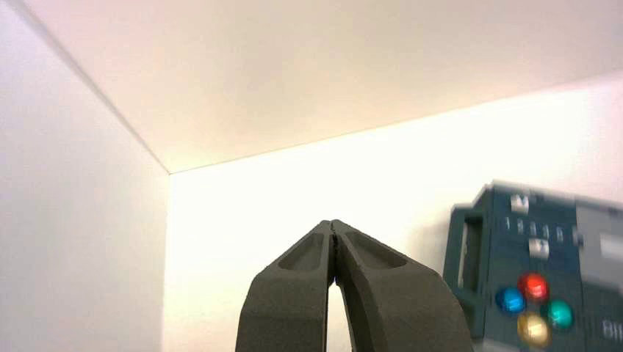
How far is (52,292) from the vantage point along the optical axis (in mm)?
355

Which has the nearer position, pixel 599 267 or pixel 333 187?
pixel 599 267

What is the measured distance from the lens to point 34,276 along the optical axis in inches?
13.34

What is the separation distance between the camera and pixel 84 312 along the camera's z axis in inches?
15.35

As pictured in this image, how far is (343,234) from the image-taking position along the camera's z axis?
0.12 metres

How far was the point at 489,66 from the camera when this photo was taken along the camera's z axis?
537 mm

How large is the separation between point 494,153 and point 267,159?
0.41 m

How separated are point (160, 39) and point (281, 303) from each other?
0.45m

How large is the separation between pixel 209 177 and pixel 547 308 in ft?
1.82

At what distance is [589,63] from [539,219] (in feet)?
1.20

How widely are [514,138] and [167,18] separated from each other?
58.4cm

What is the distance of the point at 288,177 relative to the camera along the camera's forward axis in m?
0.59

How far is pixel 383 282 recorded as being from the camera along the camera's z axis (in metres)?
0.08

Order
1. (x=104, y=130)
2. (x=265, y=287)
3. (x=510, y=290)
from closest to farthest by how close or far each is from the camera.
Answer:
(x=265, y=287) → (x=510, y=290) → (x=104, y=130)

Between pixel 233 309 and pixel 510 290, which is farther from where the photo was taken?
pixel 233 309

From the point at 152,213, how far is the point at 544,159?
681 millimetres

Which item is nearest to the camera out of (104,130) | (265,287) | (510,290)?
(265,287)

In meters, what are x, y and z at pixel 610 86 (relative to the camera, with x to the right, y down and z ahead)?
(0.561, -0.170, 0.591)

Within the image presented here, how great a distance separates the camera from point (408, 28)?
45.9 centimetres

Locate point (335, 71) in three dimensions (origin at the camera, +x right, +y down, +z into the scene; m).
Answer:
(0.039, -0.167, 0.502)

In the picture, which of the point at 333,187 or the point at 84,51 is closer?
the point at 84,51

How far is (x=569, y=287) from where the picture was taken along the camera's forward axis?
366 mm

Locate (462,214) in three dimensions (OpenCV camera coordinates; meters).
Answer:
(0.206, 0.051, 0.431)
